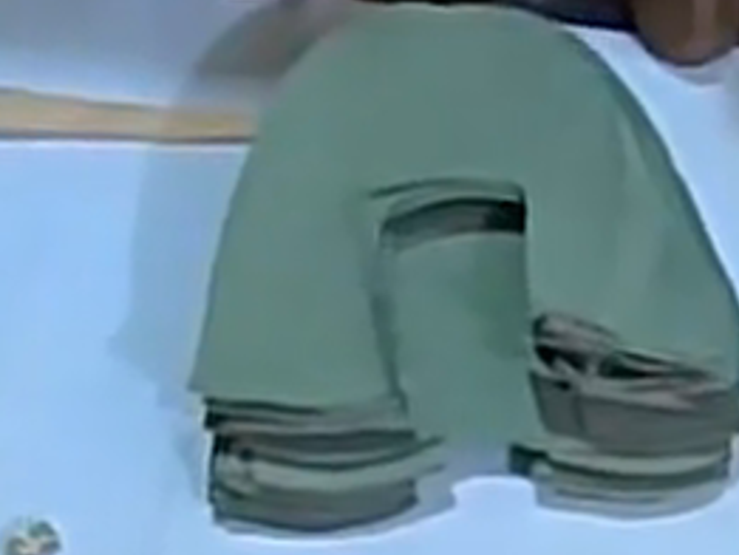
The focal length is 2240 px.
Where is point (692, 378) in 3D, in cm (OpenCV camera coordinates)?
(9.9, 3.1, 68.4)

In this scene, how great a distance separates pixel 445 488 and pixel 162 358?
0.367 feet

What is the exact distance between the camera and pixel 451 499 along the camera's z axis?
71.8 centimetres

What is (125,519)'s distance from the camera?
725 millimetres

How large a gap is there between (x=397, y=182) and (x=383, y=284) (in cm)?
3.6

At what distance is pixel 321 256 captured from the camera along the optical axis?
2.414 feet

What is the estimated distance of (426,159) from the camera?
755mm

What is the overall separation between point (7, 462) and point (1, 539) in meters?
0.029

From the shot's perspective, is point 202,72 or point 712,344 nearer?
point 712,344

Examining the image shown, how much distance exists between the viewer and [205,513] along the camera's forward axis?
2.374 ft

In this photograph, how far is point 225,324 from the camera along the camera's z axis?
724 mm

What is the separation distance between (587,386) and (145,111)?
0.730 feet

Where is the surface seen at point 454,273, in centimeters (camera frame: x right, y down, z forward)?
(2.8, -0.1, 74.1)

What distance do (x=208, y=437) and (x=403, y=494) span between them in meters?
0.069

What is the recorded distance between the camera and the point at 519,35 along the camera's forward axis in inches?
30.67

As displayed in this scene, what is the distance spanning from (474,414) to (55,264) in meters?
0.165

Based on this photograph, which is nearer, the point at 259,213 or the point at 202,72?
the point at 259,213

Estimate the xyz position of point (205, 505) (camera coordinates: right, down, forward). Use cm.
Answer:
(-5.3, 7.4, 72.5)

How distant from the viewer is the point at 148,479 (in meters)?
0.734

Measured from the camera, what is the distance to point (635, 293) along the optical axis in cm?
71.5
